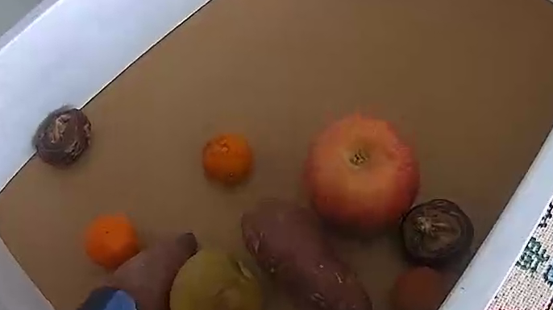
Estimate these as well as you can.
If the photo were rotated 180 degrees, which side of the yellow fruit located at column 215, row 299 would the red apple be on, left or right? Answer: left
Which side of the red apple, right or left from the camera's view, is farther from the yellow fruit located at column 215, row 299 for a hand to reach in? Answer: right
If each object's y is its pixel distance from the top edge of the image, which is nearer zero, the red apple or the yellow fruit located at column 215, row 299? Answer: the red apple
